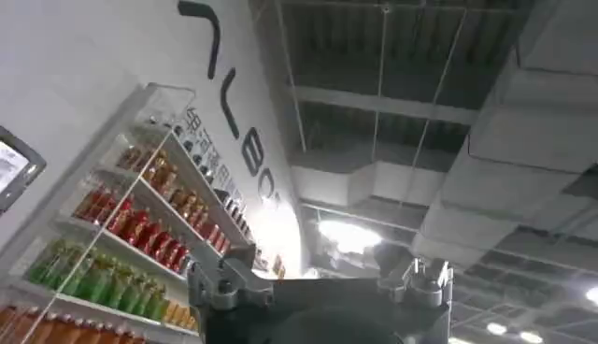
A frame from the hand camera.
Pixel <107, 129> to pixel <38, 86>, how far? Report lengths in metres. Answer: 0.42
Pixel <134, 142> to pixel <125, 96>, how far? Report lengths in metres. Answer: 0.30
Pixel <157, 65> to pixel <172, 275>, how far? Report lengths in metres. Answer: 1.45
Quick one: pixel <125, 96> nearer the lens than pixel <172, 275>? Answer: Yes
